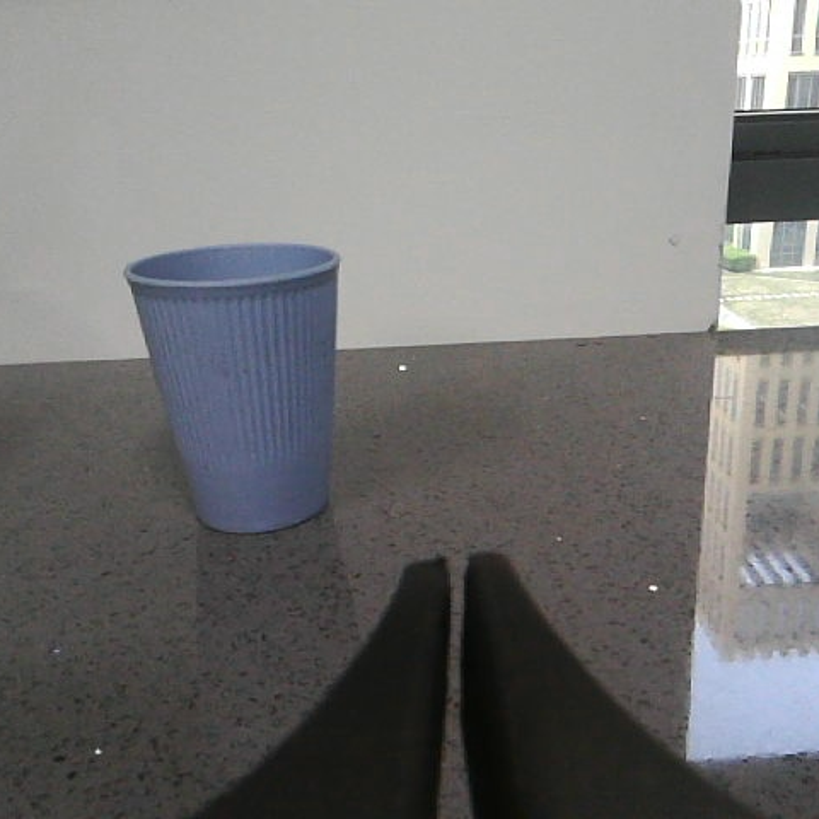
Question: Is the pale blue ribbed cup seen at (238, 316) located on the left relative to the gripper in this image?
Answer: Yes

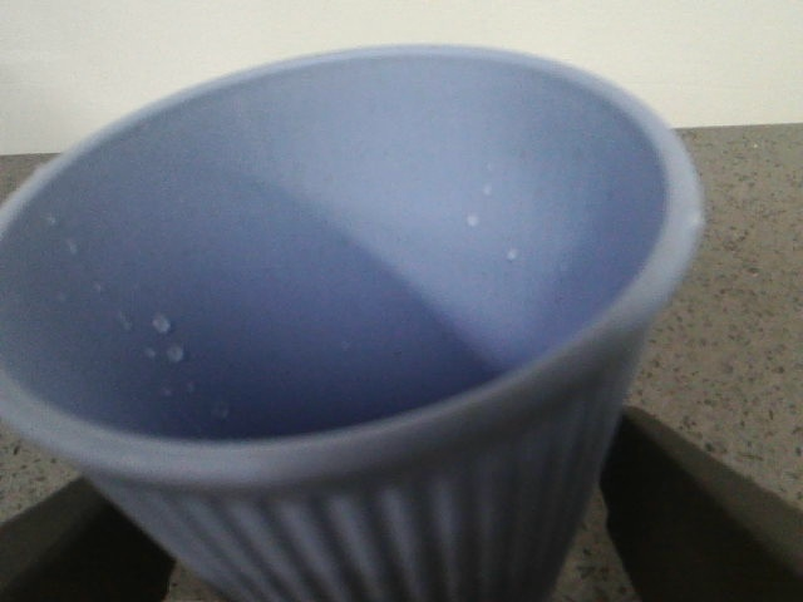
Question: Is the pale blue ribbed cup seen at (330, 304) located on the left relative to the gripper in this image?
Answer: Yes

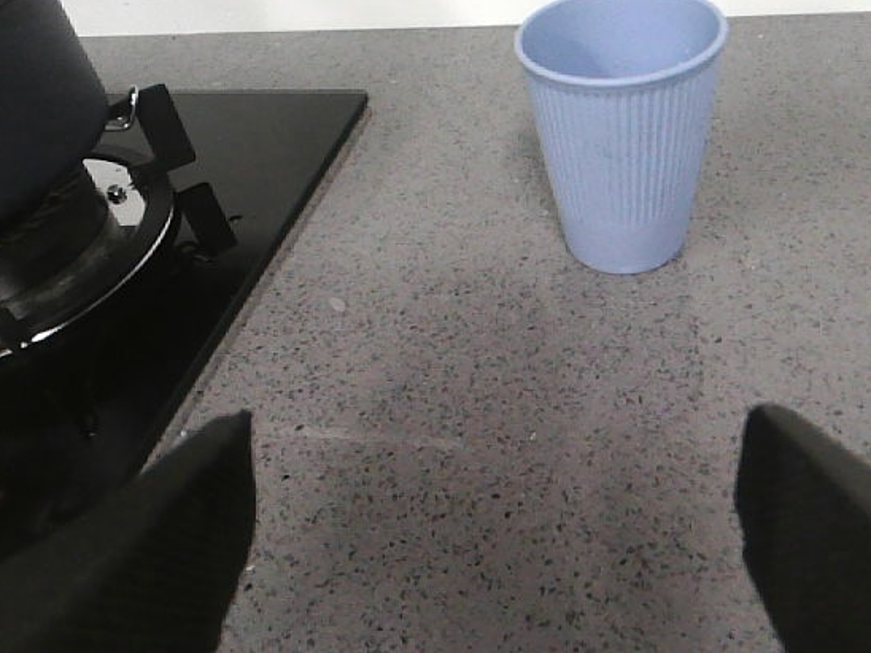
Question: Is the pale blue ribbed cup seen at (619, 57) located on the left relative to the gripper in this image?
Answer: No

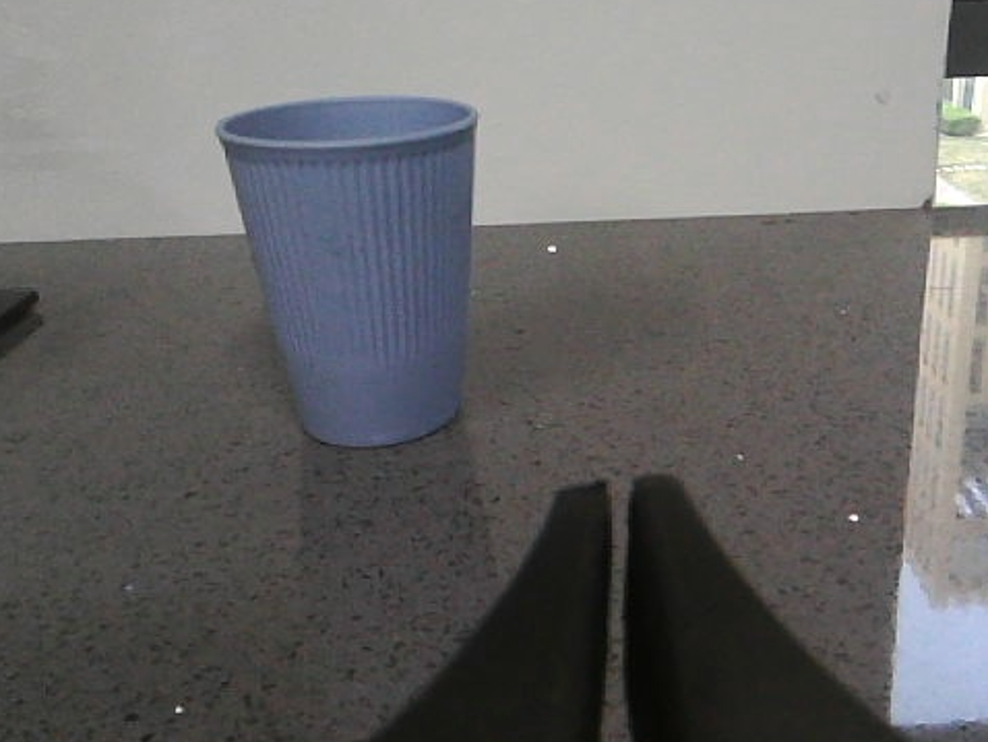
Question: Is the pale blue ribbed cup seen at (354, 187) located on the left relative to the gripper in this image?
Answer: Yes

